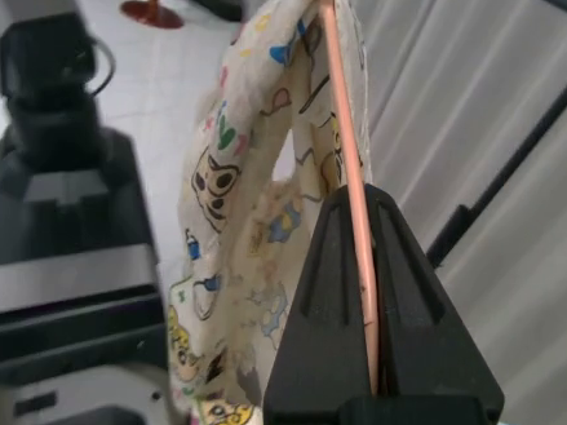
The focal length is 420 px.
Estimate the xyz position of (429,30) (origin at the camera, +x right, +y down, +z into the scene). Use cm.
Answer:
(55.2, -69.2, 153.6)

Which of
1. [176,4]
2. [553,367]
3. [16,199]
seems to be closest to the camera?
[16,199]

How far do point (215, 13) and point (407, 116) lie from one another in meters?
2.13

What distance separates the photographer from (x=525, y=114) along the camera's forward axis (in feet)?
4.08

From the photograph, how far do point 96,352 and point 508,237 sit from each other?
51.33 inches

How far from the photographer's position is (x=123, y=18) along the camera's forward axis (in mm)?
2673

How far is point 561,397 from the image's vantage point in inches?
46.82

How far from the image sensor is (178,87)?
2244 mm

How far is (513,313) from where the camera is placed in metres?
1.33

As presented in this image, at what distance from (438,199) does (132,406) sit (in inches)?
56.82

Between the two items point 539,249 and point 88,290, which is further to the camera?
point 539,249

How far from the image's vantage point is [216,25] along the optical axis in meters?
3.03

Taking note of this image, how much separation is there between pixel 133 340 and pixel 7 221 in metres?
0.17

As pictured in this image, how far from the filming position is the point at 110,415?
33.1cm

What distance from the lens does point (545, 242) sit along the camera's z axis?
1.23m

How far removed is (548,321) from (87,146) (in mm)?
1341

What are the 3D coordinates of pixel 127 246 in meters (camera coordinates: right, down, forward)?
(-0.156, 0.033, 0.433)

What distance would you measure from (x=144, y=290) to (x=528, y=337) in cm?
131.6

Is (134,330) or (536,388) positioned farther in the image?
(536,388)

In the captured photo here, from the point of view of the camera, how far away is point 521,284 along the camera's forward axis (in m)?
1.31

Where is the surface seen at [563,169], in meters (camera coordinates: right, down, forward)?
(0.816, -0.124, 1.154)

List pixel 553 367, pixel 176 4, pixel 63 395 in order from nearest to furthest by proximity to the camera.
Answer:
pixel 63 395
pixel 553 367
pixel 176 4

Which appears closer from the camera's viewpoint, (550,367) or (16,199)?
(16,199)
